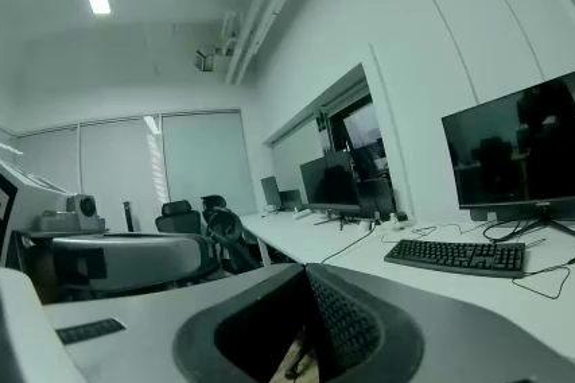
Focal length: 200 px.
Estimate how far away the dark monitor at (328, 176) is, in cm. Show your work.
Actual span ≈ 37.2 cm
Endpoints: (325, 155), (333, 210)
Apparent span = √((333 - 325)² + (210 - 155)²) = 56 px
Distance from the camera = focal length · actual span / apparent span = 200 · 37.2 / 56 = 132.9 cm
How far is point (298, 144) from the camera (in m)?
2.508
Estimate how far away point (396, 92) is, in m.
1.100
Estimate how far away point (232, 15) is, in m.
2.095
